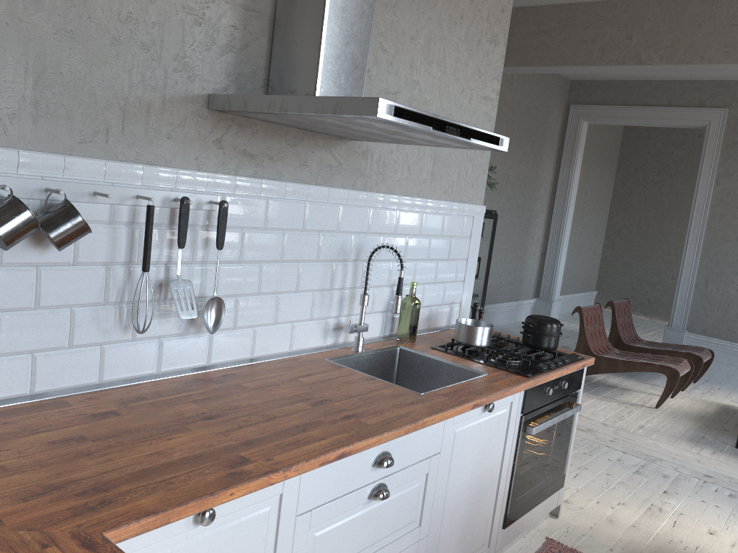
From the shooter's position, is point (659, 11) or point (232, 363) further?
point (659, 11)

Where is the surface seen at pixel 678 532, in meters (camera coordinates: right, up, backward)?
(1.44, -1.31, -3.27)

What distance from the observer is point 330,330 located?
105 inches

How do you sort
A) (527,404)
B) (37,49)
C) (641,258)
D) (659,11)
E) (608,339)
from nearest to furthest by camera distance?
(37,49) → (527,404) → (659,11) → (608,339) → (641,258)

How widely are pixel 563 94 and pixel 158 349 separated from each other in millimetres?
7630

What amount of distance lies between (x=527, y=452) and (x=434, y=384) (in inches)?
19.2

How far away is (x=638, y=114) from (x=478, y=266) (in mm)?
3428

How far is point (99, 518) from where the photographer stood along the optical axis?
1.21 meters

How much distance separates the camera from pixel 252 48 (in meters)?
2.15

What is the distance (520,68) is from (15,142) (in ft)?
16.1

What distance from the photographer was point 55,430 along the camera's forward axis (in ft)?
5.10

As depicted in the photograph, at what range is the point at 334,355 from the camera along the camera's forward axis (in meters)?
2.56

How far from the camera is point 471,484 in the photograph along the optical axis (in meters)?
2.39

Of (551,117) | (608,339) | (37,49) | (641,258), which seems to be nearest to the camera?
(37,49)

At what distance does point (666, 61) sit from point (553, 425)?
3447 millimetres

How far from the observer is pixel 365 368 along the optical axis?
2.67 meters

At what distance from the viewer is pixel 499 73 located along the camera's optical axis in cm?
342

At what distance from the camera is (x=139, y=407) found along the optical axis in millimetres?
1769

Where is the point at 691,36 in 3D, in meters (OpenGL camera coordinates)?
(2.25, 1.84, -4.88)

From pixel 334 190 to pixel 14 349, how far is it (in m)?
1.26

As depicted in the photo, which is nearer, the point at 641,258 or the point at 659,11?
the point at 659,11

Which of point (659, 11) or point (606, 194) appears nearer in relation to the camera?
point (659, 11)

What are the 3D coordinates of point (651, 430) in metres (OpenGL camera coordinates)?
(1.93, -1.17, -4.82)
